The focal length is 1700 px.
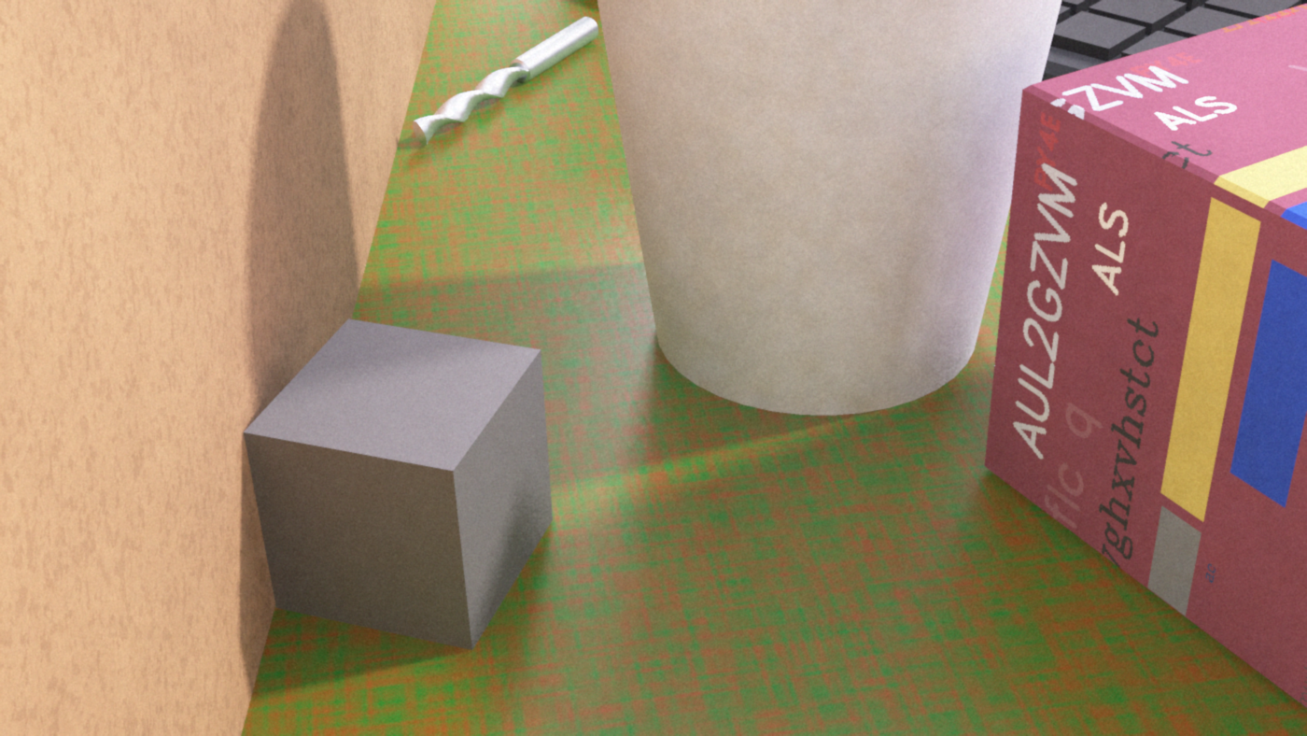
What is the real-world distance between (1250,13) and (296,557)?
0.849 feet

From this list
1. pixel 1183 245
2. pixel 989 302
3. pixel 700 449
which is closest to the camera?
pixel 1183 245

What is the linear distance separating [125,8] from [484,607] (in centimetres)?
9.7

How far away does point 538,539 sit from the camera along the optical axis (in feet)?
0.84

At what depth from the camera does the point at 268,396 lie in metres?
0.24

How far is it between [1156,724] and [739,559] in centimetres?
6.3

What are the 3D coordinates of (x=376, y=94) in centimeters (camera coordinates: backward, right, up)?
(-34.8, -5.7, 5.6)

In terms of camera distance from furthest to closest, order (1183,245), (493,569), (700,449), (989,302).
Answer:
1. (989,302)
2. (700,449)
3. (493,569)
4. (1183,245)

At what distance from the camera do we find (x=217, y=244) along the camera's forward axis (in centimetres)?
21.7

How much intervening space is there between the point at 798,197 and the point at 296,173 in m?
0.08

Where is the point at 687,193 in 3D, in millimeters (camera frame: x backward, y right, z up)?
(-264, 5, 27)

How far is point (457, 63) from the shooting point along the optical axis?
41.3cm

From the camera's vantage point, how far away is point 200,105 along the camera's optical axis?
21.1 cm

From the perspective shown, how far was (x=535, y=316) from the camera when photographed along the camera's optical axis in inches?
12.26

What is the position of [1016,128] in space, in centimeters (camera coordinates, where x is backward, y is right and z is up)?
(-26.3, 5.6, 3.7)

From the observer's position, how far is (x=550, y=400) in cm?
28.8

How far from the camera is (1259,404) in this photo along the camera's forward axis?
21.2 cm

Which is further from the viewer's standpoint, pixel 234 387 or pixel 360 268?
pixel 360 268

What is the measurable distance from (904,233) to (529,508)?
7.1cm

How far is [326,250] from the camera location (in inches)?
11.40

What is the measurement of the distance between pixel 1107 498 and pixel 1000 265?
0.09 meters

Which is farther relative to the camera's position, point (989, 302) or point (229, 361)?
point (989, 302)
